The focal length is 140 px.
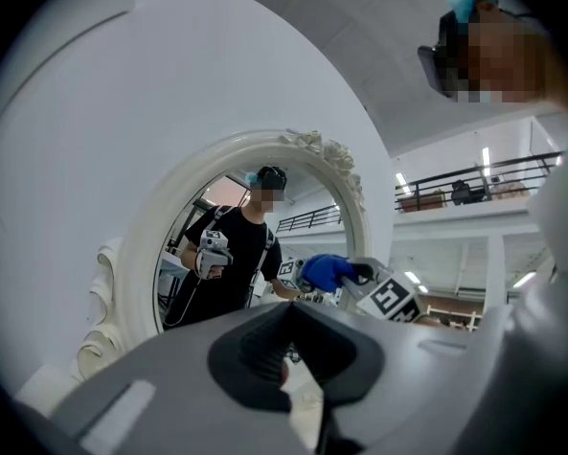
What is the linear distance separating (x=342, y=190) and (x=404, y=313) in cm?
30.9

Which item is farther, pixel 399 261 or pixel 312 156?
pixel 399 261

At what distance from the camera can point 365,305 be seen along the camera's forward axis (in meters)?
0.21

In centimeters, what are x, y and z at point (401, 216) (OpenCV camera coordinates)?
(201.7, -20.4, 206.5)

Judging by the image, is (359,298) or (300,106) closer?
(359,298)

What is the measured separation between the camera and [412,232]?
1.87 metres

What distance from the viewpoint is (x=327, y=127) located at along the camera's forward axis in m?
0.39

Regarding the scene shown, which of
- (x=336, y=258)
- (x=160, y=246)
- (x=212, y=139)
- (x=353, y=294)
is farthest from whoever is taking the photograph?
(x=336, y=258)

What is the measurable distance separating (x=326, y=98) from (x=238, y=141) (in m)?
0.46

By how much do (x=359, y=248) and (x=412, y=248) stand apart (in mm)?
2977

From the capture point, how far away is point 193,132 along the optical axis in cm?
20.1

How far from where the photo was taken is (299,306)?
0.10 m

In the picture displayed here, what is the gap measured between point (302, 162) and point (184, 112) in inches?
10.24

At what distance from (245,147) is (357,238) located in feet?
1.18

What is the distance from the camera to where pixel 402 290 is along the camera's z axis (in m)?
0.17

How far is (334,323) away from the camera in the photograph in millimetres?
70

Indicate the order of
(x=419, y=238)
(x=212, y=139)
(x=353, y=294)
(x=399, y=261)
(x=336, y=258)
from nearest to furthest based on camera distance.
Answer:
1. (x=212, y=139)
2. (x=353, y=294)
3. (x=336, y=258)
4. (x=419, y=238)
5. (x=399, y=261)

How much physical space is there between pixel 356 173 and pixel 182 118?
40.7cm

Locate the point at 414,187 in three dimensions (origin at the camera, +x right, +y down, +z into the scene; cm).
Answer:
(254.8, -80.2, 220.4)

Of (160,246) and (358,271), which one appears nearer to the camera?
(160,246)

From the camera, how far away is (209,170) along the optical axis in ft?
0.65

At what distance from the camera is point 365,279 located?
0.29 m

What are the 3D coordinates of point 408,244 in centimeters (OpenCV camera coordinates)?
(225.5, 30.8, 212.4)
